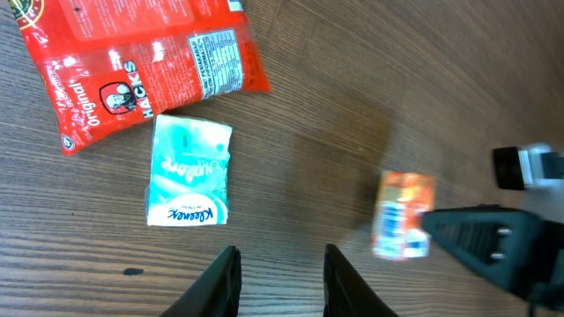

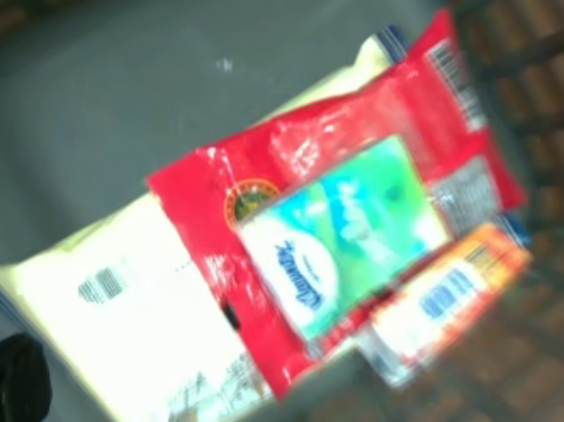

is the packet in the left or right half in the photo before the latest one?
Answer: left
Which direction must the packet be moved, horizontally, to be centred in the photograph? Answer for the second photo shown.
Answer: left
